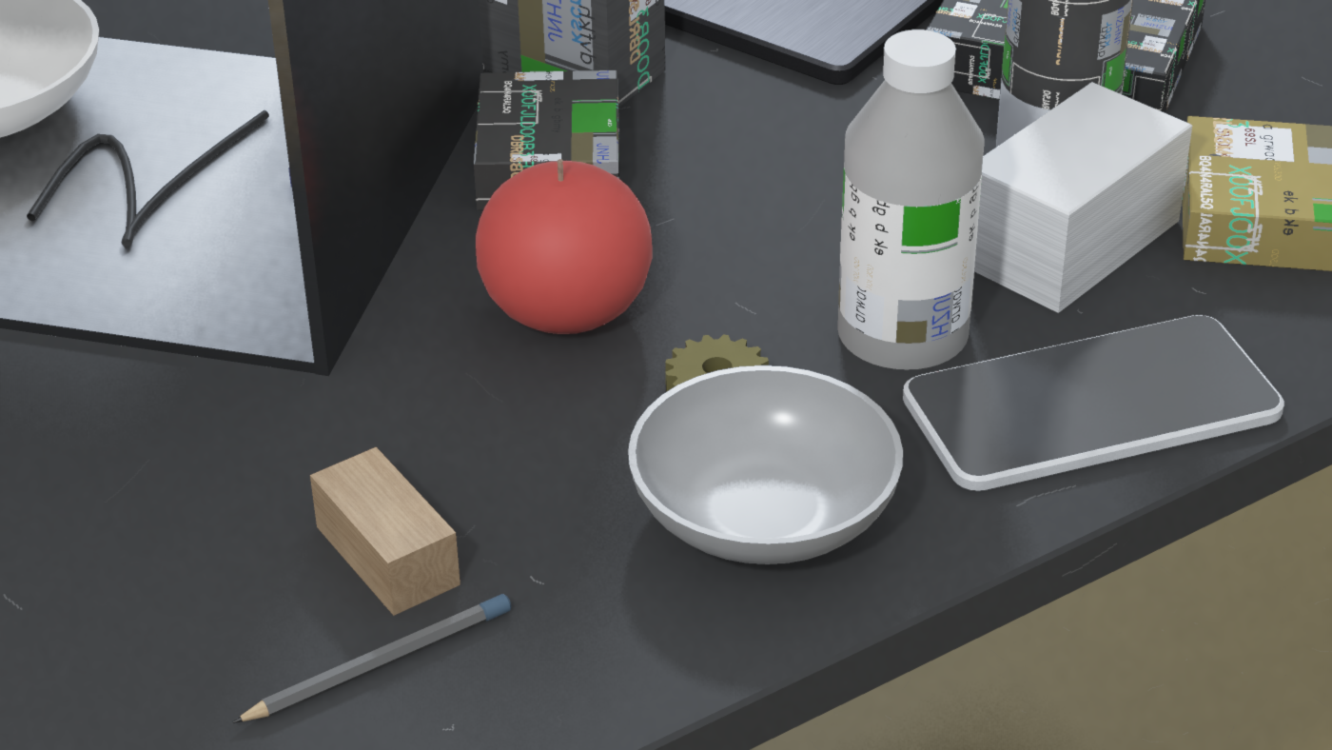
hey which is further back, the block at pixel x=385, y=530 or point x=861, y=36

point x=861, y=36

Is the pencil at pixel x=378, y=659 less than 120 cm out from the lens?

yes

Depth reading at the bottle at pixel x=910, y=211? No need to be exact.

107 cm

Say the depth of point x=693, y=383. No need to be exact.

107 cm

